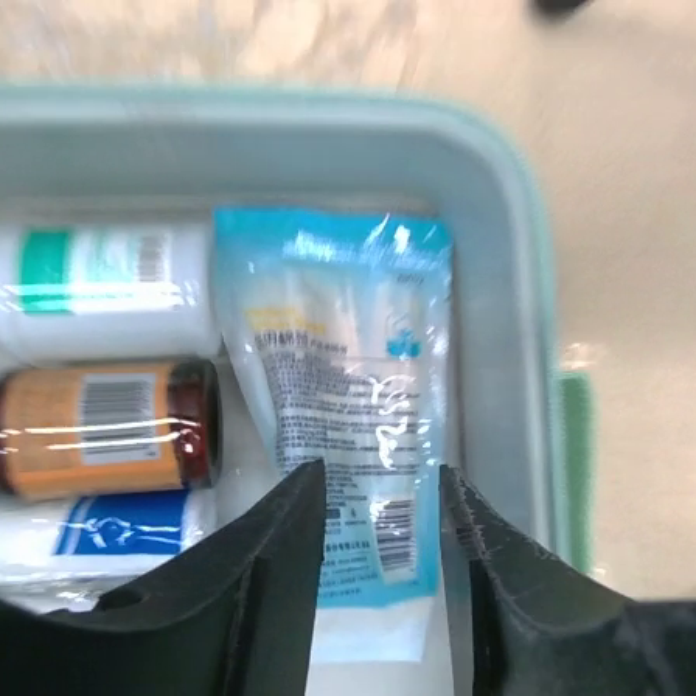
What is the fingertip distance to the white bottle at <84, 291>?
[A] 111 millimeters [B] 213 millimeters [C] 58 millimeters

A

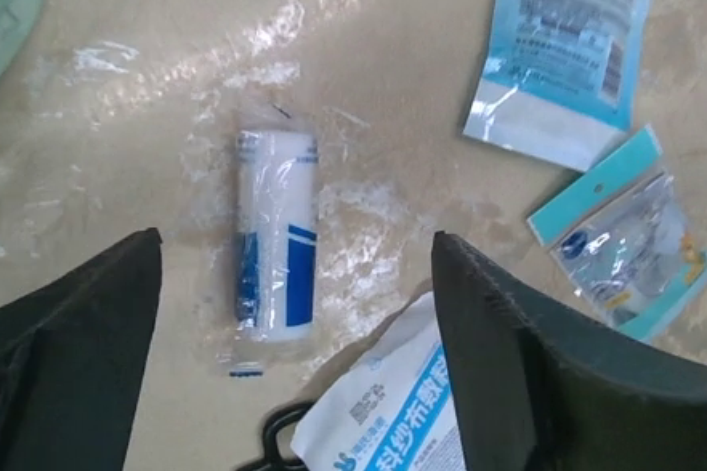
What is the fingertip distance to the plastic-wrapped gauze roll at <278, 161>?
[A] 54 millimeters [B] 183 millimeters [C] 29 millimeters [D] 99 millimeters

D

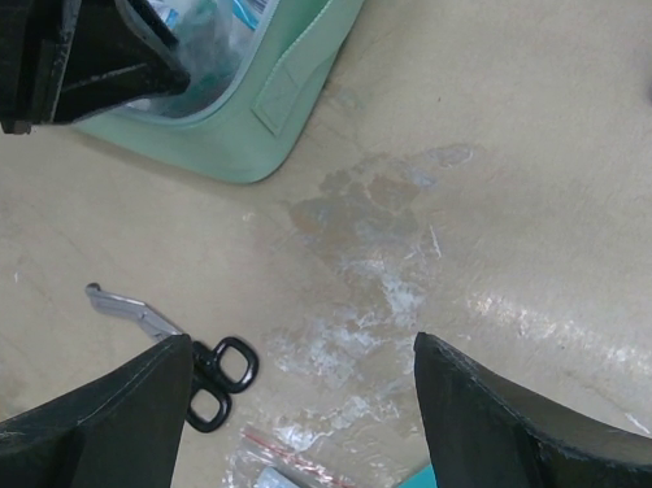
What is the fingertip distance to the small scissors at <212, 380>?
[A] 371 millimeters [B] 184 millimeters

B

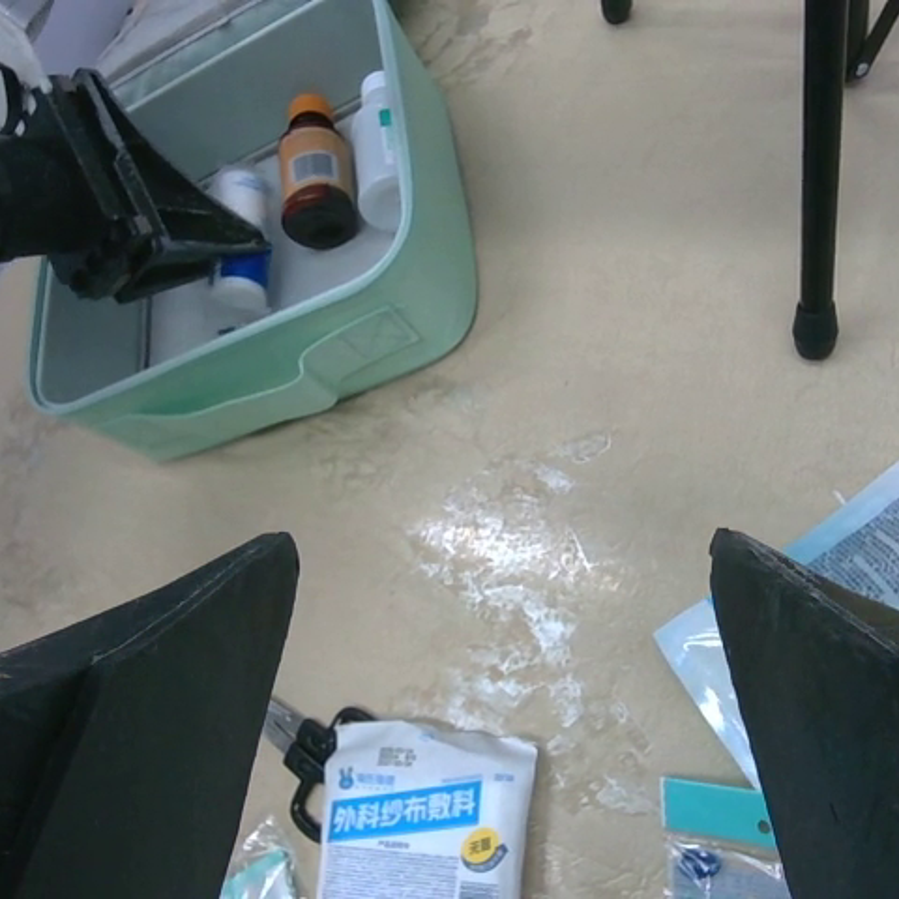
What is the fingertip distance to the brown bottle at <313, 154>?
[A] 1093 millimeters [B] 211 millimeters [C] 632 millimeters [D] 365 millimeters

D

